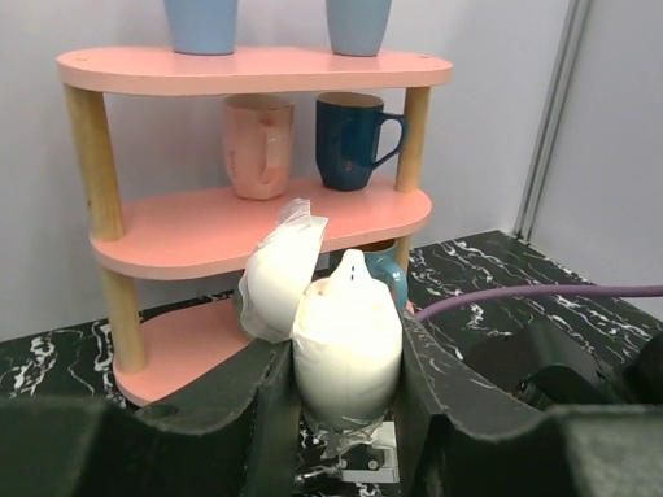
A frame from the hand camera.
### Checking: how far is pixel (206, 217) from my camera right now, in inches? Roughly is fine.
22 in.

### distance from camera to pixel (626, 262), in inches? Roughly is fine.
34 in.

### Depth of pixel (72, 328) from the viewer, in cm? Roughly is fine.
68 cm.

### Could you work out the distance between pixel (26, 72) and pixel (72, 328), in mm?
327 mm.

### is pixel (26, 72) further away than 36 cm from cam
Yes.

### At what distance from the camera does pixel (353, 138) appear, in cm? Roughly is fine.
60 cm.

